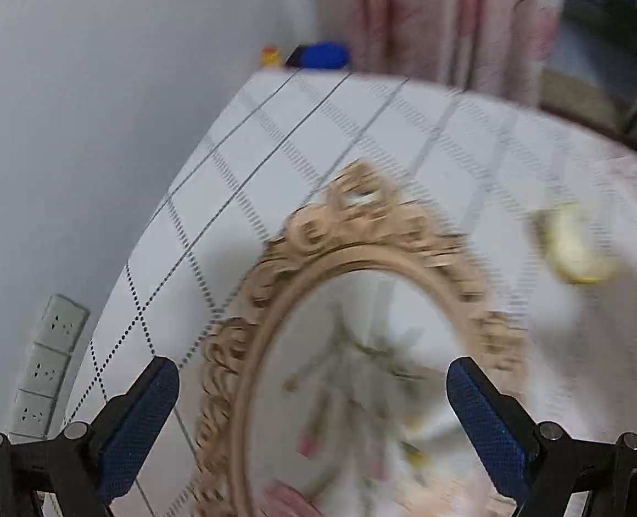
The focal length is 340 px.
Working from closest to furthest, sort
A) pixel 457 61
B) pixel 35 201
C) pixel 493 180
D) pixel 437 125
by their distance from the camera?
pixel 493 180, pixel 437 125, pixel 35 201, pixel 457 61

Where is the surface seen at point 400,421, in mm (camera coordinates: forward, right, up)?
(175, 48, -94)

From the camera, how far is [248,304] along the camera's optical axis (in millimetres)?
223

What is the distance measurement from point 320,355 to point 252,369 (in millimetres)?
45

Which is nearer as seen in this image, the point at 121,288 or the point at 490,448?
the point at 490,448

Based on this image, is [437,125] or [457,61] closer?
[437,125]

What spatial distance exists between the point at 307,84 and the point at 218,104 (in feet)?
1.588

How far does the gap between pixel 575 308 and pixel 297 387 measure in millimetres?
197

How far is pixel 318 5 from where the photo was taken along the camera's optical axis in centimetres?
84.9

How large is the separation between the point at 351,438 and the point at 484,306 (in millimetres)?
116

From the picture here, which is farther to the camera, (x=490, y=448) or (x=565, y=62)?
(x=565, y=62)

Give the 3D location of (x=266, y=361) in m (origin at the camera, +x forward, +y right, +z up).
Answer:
(0.204, -0.032, -0.065)

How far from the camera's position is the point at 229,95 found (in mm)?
735

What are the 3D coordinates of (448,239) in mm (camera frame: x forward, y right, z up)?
(222, 90, 14)

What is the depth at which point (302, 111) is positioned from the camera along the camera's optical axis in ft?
1.000

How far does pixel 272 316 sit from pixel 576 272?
22.0 centimetres

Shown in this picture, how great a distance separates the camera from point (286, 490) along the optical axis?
0.164 m

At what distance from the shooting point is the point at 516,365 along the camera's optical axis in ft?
0.579

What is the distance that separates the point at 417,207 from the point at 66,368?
0.613 m

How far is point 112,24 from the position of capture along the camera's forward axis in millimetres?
377

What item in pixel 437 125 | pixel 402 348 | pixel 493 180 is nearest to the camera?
pixel 402 348

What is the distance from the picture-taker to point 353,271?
8.75 inches

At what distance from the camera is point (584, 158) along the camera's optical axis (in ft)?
0.775
